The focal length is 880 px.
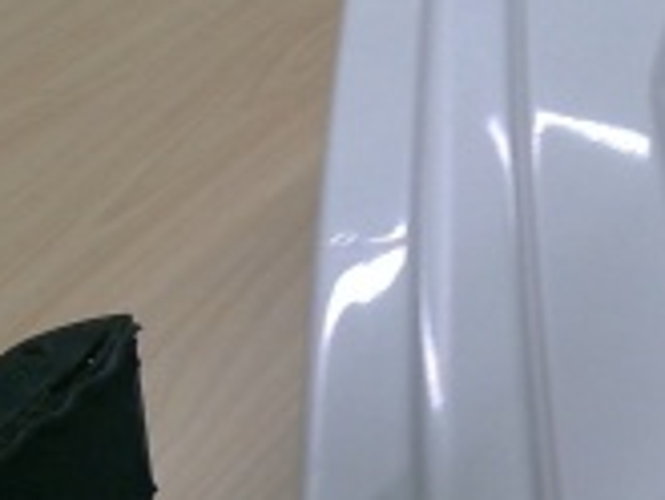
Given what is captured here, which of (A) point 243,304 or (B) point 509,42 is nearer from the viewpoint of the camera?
(B) point 509,42

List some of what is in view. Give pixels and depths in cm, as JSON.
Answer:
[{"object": "lid", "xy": [558, 235], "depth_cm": 14.9}]

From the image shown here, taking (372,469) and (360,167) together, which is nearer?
(372,469)

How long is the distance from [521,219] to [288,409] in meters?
0.15

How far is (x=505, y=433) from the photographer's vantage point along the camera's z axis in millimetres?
131

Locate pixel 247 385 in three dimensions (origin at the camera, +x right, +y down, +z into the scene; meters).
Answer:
(-0.027, 0.044, 0.289)

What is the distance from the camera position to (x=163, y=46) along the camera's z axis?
391mm

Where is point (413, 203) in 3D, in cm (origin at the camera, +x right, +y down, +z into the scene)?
(1.5, -0.8, 15.5)

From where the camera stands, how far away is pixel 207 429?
0.28 meters

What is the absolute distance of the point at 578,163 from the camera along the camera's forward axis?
15.8 cm

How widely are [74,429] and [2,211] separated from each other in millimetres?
286

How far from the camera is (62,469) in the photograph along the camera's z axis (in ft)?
0.26

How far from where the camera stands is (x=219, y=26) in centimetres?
39.4

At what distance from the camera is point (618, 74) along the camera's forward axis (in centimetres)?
16.8

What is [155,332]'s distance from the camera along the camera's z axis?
30.6 cm

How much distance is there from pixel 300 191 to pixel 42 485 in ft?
0.86

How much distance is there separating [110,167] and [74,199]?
0.062ft

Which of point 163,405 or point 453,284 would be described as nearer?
point 453,284
